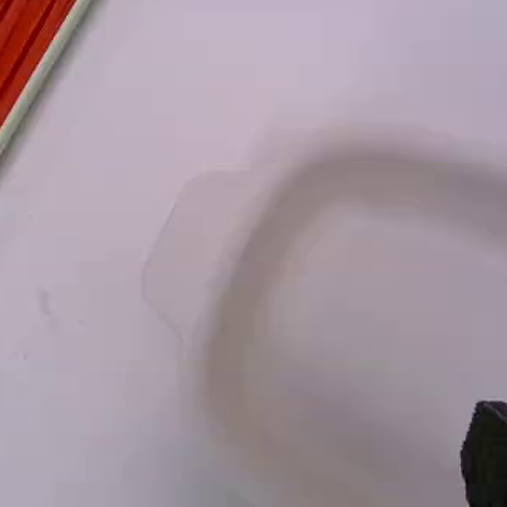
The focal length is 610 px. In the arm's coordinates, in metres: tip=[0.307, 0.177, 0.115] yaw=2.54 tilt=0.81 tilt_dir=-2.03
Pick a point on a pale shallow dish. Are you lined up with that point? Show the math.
Pale shallow dish: pixel (358, 289)
Spot straight below the gripper: (234, 438)
Error right in the picture ≈ 0.049 m
Error up in the picture ≈ 0.057 m
Picture right, in the arm's axes = (cos(yaw), sin(yaw)) = (cos(2.54), sin(2.54)) = (-0.824, 0.566)
Picture up, in the arm's axes = (-sin(yaw), cos(yaw)) = (-0.566, -0.824)
Move = error right × picture right + error up × picture up = 0.049 × (-0.824, 0.566) + 0.057 × (-0.566, -0.824) = (-0.073, -0.019) m
New position = tip + move = (0.307, 0.177) + (-0.073, -0.019) = (0.234, 0.158) m
Distance to move = √((-0.073)² + (-0.019)²) = 0.075 m
Lined up (within 0.02 m)? 0.075 ≥ 0.02, so no
